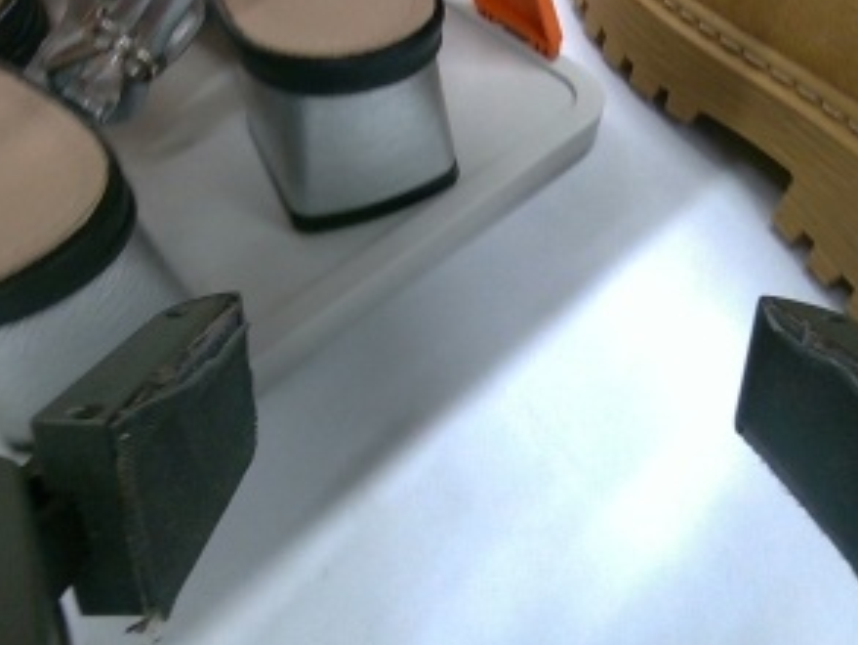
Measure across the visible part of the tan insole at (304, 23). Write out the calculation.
True span ≈ 4.2 cm
Edge pixels: (235, 23), (423, 23)
Apparent span = 423 − 235 = 188 px
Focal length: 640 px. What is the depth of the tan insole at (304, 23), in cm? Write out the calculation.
Depth = focal length × true span ÷ apparent span = 640 × 4.2 ÷ 188 = 14.3 cm
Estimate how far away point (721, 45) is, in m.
0.196
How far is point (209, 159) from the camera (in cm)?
19.2
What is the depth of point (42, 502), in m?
0.063
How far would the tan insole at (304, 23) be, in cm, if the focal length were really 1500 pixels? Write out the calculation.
Depth = focal length × true span ÷ apparent span = 1500 × 4.2 ÷ 188 = 33.5 cm
